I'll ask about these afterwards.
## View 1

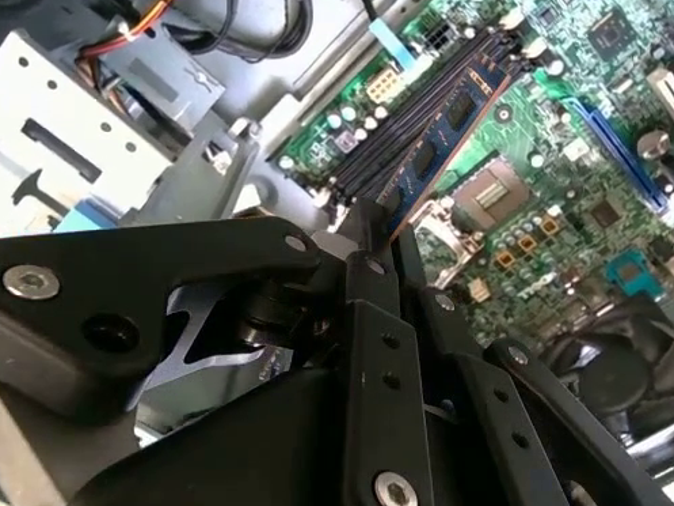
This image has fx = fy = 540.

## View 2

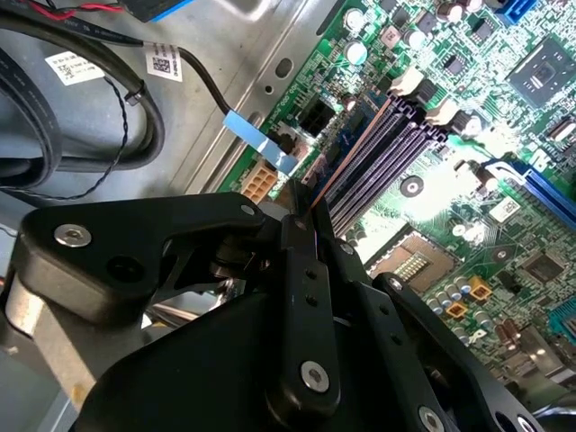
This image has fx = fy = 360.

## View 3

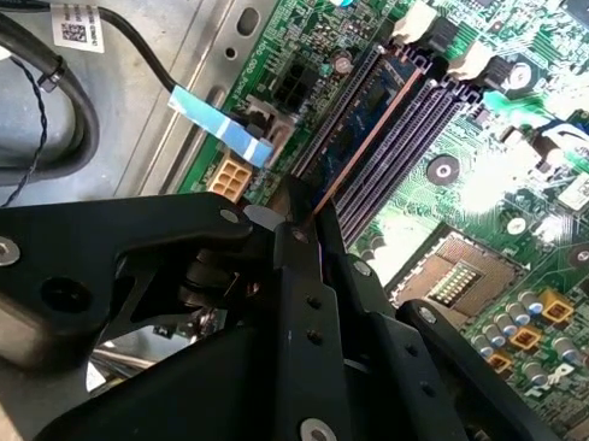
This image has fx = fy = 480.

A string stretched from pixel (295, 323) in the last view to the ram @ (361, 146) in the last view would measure 0.084 m.
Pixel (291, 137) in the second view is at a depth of 0.160 m.
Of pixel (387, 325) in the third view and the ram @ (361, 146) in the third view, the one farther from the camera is the ram @ (361, 146) in the third view.
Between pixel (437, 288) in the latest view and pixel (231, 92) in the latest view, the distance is 0.117 m.
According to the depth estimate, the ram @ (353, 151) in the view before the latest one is 0.153 m from the camera.
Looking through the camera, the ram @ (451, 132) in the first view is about 0.141 m away.
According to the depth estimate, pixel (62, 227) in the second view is 0.068 m from the camera.
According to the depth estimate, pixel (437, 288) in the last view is 0.203 m from the camera.
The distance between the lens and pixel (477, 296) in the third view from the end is 0.391 m.
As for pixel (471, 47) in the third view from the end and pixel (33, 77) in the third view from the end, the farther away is pixel (471, 47) in the third view from the end.
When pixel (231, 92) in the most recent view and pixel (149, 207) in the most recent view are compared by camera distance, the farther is pixel (231, 92) in the most recent view.
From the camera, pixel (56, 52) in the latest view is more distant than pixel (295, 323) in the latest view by 0.081 m.
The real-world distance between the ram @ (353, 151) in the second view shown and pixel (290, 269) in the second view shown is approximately 0.080 m.
